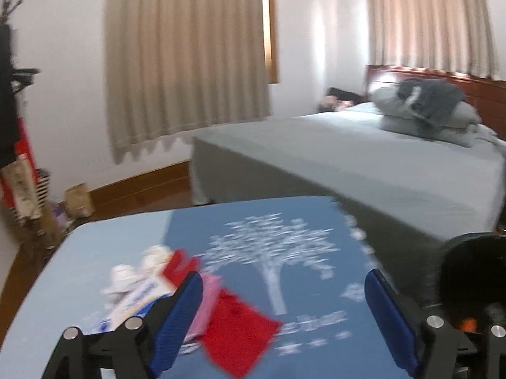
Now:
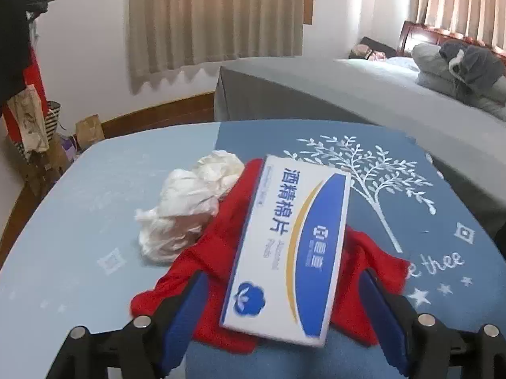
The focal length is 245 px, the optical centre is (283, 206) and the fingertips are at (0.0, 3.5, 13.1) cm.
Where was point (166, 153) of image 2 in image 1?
[127, 240]
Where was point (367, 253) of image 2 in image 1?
[243, 317]
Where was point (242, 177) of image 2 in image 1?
[168, 265]
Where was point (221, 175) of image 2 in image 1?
[153, 264]
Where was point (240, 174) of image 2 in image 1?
[168, 263]
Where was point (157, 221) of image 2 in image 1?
[109, 296]
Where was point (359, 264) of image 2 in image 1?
[234, 325]
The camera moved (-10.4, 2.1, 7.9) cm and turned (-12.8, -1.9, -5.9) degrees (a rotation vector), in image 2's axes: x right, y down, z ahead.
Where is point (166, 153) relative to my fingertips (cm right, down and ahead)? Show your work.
In image 1: (127, 240)
Lens distortion: too large to triangulate
Depth by eye ≈ 30.9 cm
Right of the camera ≈ -16.5 cm
Down from the camera ≈ -7.4 cm
Offset = (right, down, depth) − fingertips = (-16.5, -7.4, 30.9) − (0.0, 3.5, 13.1) = (-16.5, -10.9, 17.8) cm
Between the fingers? no
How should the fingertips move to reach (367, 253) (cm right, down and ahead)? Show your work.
In image 1: (243, 317)
Lens distortion: too large to triangulate
Depth by eye ≈ 17.3 cm
Right of the camera ≈ 6.2 cm
Down from the camera ≈ 3.5 cm
Offset = (right, down, depth) − fingertips = (6.2, 3.5, 17.3) − (0.0, 3.5, 13.1) = (6.2, 0.0, 4.2) cm
Between the fingers? no
